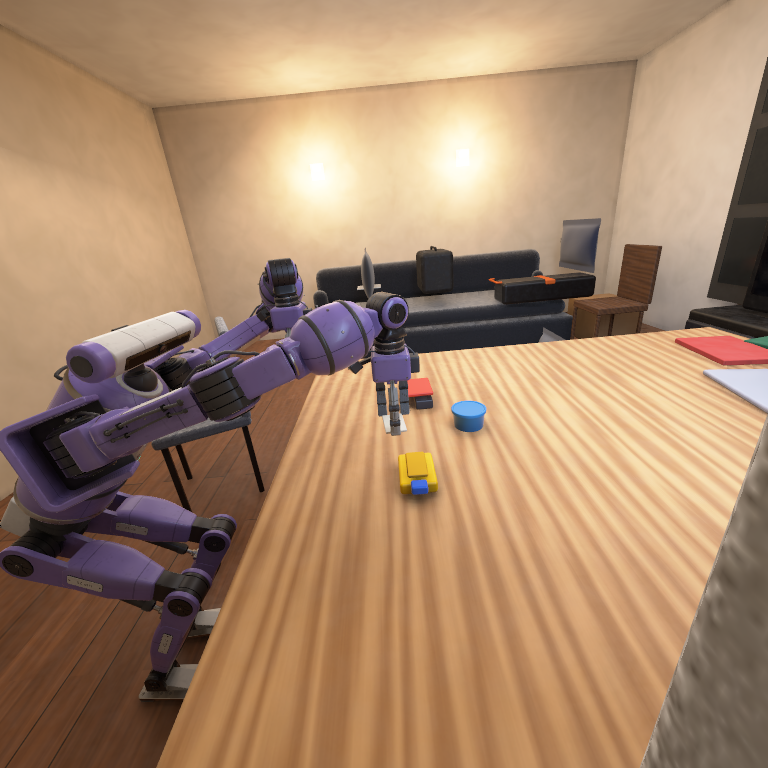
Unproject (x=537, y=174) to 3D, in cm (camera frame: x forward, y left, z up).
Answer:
(457.7, -192.7, 263.0)

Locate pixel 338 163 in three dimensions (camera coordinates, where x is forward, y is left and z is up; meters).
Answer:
(4.477, 0.559, 2.708)

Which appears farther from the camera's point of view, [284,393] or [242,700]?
[284,393]

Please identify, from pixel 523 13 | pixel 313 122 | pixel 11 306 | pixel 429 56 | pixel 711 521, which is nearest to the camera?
pixel 711 521

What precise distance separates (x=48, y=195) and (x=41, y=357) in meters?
1.257

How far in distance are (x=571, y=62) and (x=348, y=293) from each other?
3.561 m

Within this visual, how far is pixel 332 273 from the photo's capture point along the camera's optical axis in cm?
445.4

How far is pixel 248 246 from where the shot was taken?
4.818 metres

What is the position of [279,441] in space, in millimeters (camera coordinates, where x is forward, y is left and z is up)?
(2602, 746, -410)

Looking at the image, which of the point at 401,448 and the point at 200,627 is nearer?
the point at 401,448

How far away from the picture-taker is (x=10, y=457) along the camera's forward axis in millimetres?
658

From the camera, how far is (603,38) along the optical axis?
356.5 cm

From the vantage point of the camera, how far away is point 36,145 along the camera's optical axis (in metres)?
2.699

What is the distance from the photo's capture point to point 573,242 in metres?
3.971

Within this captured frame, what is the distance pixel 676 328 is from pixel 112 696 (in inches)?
203.49

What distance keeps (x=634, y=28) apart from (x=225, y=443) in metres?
5.205

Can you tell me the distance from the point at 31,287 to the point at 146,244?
1559 millimetres

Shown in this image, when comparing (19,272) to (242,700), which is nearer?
(242,700)

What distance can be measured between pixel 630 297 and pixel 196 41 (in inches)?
169.54

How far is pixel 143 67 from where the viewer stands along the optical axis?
3278mm

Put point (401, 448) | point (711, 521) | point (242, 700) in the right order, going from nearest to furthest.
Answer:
point (242, 700)
point (711, 521)
point (401, 448)

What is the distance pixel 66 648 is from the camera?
1.351m

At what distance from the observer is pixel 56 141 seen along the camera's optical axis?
2.876m
